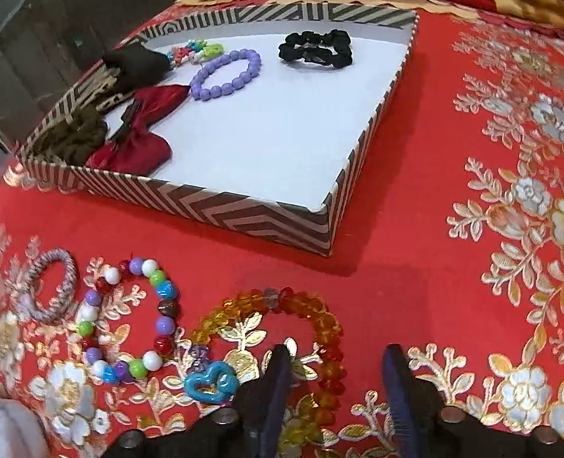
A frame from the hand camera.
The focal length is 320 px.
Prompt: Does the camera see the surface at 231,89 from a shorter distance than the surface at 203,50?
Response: yep

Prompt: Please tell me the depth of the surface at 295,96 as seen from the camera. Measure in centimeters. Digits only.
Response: 21.7

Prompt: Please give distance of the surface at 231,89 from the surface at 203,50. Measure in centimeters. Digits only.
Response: 9.0

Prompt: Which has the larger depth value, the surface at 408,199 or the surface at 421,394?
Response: surface at 408,199

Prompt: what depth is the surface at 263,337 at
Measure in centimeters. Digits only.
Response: 13.4

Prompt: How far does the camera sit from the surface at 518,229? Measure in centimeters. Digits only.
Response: 13.4

